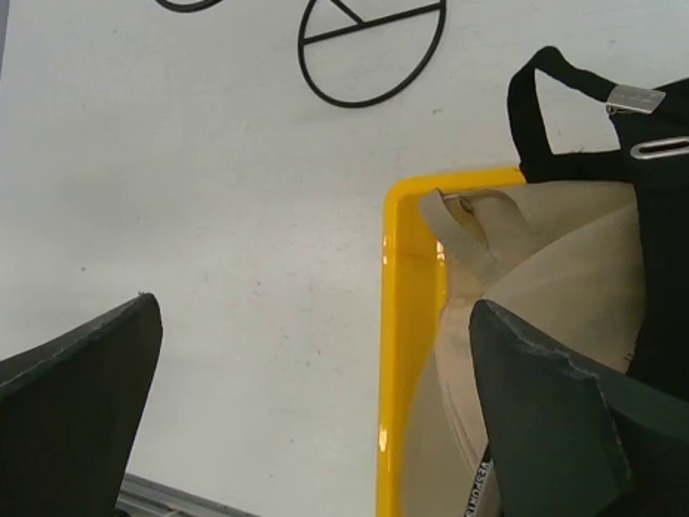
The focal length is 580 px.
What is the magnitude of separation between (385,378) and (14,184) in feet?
2.097

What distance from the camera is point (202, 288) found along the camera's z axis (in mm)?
570

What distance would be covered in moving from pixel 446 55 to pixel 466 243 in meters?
0.185

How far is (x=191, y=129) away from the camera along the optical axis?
60.0 centimetres

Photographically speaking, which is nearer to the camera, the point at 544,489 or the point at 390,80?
the point at 544,489

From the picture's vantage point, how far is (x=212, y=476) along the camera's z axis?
1.761 ft

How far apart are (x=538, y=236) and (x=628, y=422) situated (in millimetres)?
256

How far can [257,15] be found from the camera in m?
0.567

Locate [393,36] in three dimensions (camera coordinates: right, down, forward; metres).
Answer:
(0.041, -0.186, 0.482)

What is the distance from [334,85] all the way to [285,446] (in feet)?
1.039

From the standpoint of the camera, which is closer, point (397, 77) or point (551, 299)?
point (551, 299)

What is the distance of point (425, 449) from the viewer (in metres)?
0.365

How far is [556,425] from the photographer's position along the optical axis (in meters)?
0.093

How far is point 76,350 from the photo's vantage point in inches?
4.07

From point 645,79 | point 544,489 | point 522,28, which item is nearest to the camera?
point 544,489

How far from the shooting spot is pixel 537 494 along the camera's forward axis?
4.05 inches

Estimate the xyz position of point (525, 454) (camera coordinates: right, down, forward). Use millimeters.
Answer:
(34, 36, 109)

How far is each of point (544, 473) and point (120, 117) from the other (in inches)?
26.33

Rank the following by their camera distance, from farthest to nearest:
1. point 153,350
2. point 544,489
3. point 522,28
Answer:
point 522,28 > point 153,350 > point 544,489

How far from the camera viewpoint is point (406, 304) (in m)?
0.398

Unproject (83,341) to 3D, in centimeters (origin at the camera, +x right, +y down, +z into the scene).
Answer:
(-4.9, 1.5, 10.8)

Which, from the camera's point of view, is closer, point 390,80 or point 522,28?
point 522,28

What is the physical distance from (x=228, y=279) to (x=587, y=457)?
1.611ft
